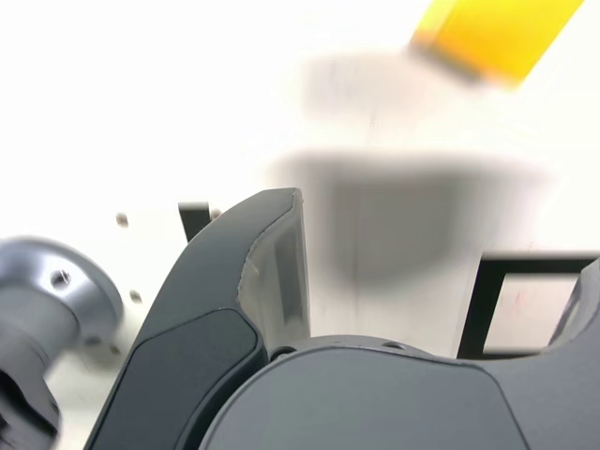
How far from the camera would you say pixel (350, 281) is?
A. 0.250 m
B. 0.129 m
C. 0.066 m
A.
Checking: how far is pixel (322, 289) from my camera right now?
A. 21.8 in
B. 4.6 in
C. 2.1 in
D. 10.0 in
D.
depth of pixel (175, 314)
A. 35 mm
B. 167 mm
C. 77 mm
C.
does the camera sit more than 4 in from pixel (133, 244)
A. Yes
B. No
A.
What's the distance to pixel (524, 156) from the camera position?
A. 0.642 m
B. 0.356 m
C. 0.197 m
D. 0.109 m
C.
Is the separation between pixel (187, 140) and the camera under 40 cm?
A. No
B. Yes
B.
